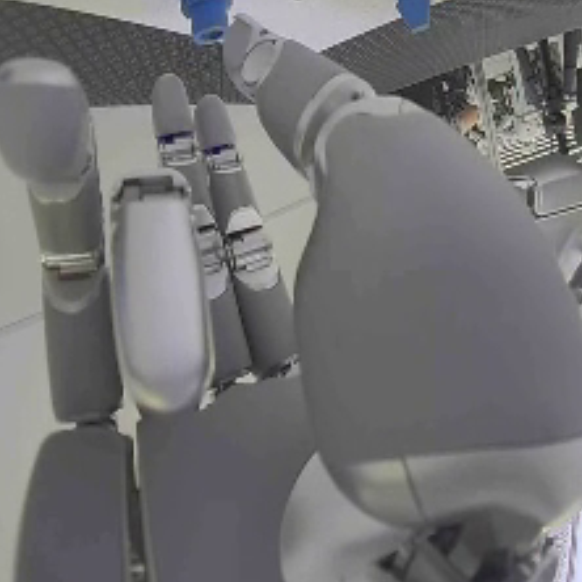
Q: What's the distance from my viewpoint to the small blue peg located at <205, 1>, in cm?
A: Roughly 11.9 cm.
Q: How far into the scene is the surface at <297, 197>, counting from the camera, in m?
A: The depth is 1.397 m.
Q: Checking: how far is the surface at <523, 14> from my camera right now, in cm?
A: Roughly 27.8 cm from the viewpoint.
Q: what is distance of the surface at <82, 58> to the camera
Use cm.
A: The camera is 17.2 cm from the surface at <82, 58>.
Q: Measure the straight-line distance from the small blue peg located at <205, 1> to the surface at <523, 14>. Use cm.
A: Just about 35.7 cm.
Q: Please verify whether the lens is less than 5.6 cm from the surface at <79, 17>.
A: Nope.
